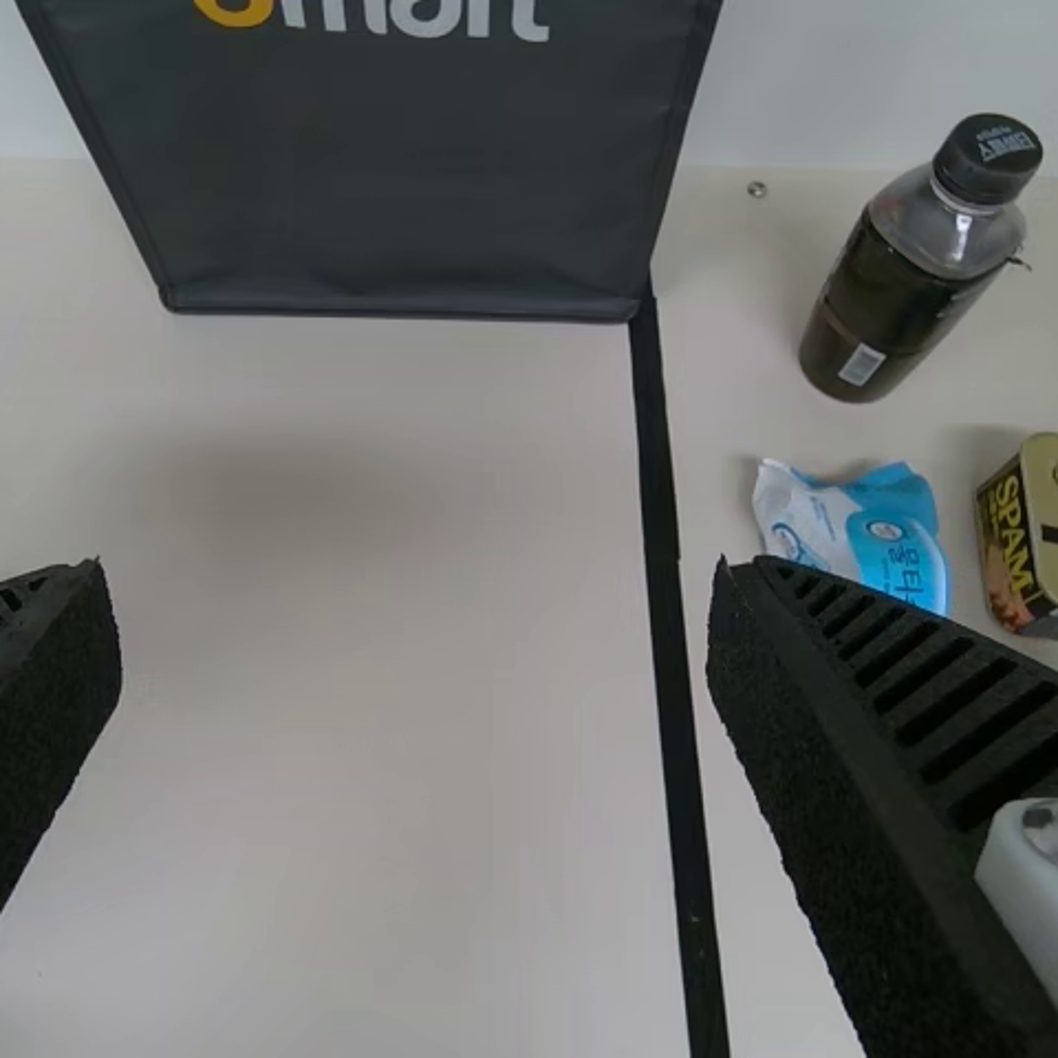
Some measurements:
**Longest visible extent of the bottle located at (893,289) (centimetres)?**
That's around 17.0 cm.

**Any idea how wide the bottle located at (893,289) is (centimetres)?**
About 7.4 cm, judging by the image.

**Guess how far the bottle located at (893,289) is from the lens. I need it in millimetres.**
443 mm or so.

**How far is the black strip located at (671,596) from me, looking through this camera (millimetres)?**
It's about 470 mm away.

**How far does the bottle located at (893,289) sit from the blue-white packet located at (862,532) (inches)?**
Somewhere around 5.0 in.

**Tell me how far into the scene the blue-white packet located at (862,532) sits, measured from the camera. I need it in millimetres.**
It's about 429 mm away.

